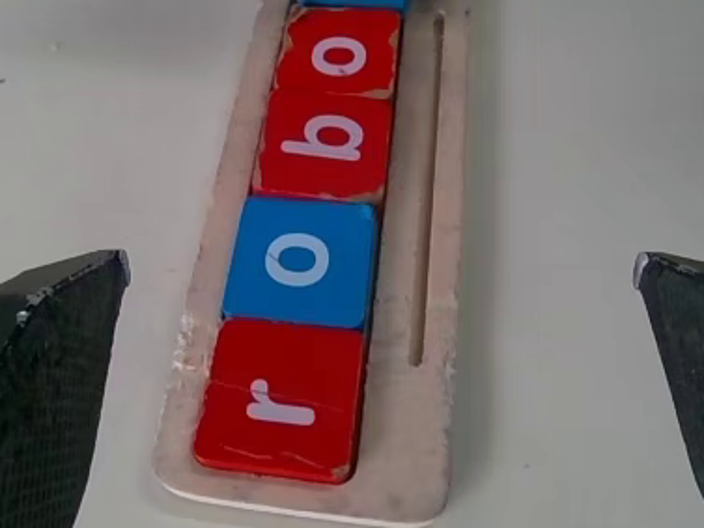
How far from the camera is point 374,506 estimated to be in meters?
0.143

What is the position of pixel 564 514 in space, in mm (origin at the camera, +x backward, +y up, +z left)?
(-152, -50, -42)

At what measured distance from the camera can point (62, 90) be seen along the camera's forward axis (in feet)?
0.640

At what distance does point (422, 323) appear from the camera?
0.161 metres

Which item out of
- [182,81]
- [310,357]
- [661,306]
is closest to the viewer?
[661,306]

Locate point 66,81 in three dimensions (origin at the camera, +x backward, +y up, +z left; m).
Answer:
(-0.197, 0.050, 0.079)

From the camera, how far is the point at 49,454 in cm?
7.4

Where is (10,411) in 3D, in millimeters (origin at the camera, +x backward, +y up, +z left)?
(-66, -13, 31)

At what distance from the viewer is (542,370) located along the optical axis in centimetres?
16.5

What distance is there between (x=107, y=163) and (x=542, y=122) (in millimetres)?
113

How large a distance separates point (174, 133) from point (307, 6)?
0.050 meters

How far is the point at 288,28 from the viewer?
0.192 meters

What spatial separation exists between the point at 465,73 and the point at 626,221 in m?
0.055

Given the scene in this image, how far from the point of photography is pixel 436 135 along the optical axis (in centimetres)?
18.6

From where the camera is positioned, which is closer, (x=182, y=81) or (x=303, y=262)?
(x=303, y=262)

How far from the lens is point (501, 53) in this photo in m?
0.204

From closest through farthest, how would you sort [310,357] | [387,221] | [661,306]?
1. [661,306]
2. [310,357]
3. [387,221]

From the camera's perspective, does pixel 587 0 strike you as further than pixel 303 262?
Yes

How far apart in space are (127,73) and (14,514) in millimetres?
155

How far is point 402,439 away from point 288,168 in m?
0.065

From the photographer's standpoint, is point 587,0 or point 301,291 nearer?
point 301,291

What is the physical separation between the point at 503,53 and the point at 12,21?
0.142 metres

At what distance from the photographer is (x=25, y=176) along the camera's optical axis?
18.2cm
